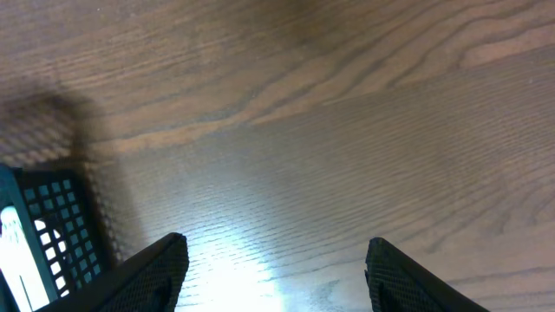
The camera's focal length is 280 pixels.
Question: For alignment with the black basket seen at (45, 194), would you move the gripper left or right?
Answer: left

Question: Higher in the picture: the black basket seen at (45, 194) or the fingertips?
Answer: the black basket seen at (45, 194)

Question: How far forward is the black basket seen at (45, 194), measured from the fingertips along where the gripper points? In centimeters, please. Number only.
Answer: 12.1

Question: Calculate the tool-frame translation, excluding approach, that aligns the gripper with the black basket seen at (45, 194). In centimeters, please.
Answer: 18.8 to the left, 5.3 down

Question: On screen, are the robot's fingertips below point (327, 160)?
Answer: yes

